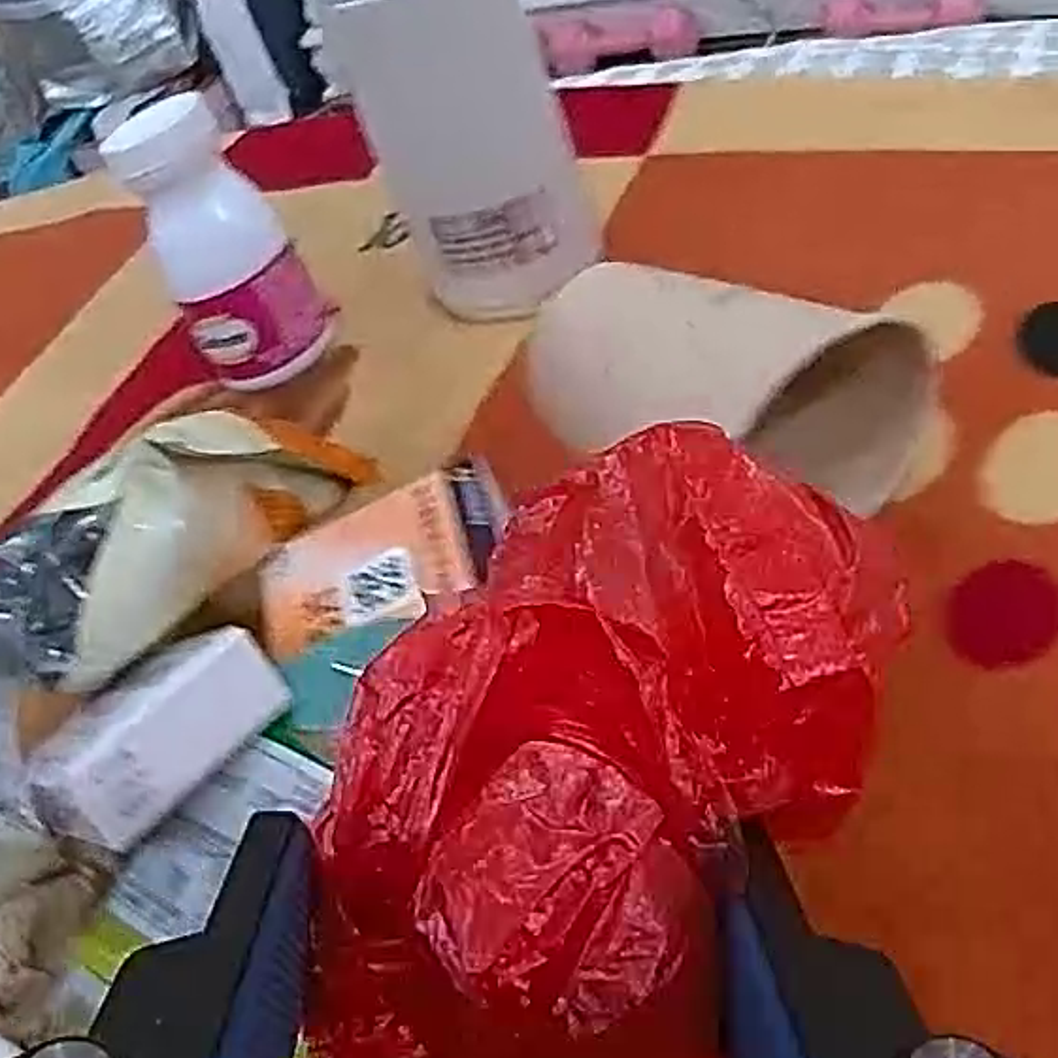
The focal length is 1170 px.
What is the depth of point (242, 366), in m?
0.422
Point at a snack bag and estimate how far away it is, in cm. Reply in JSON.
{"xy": [174, 538], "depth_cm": 23.5}
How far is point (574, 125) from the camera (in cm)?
49.3
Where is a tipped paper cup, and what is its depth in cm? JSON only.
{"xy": [721, 378], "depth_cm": 25.4}
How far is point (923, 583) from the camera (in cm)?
26.0
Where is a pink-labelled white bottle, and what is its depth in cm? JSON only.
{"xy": [231, 274], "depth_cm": 39.8}
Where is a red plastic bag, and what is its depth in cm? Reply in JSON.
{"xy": [570, 802], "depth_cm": 10.4}
